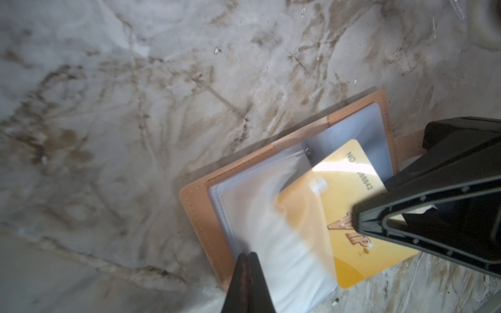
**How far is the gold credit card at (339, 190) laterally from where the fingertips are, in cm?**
I'd say 5 centimetres right.

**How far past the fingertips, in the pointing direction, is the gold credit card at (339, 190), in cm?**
About 2 centimetres along the axis.

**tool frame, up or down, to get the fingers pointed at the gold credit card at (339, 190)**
You'd move up.

